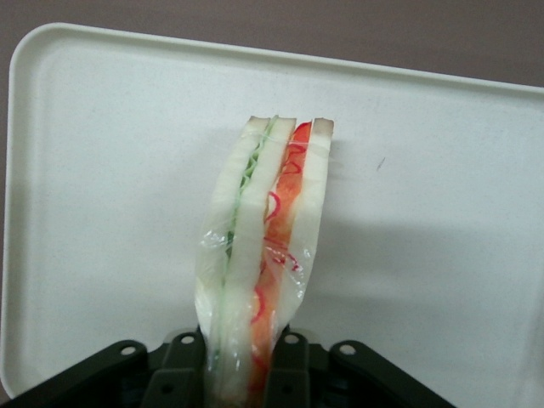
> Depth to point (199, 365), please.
I'd say 10.8 cm.
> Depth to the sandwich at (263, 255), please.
I'd say 12.4 cm.
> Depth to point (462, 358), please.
I'd say 22.9 cm.
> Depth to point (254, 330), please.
I'd say 11.3 cm.
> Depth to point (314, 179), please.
I'd say 13.7 cm.
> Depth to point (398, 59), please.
I'd say 20.7 cm.
